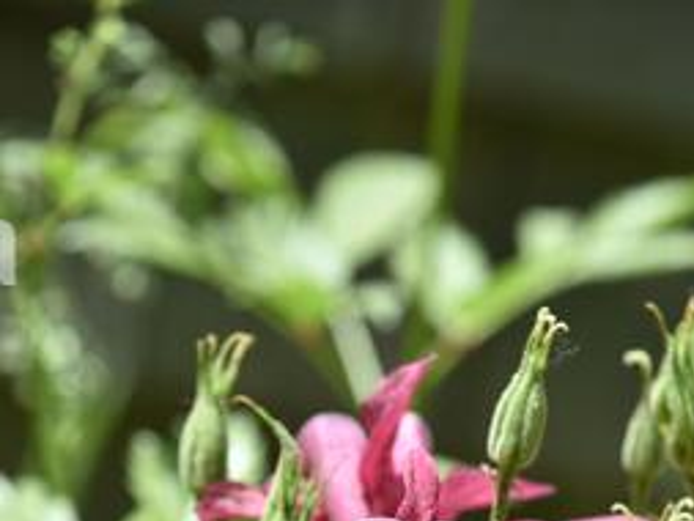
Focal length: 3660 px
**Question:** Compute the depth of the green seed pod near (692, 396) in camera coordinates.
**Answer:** about 508 mm

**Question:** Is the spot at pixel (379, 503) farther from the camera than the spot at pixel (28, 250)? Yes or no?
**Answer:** no

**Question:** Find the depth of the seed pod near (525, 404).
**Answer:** about 493 mm

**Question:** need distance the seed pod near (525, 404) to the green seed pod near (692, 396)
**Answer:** about 28 mm

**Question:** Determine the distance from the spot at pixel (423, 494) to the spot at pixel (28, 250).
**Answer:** about 253 mm

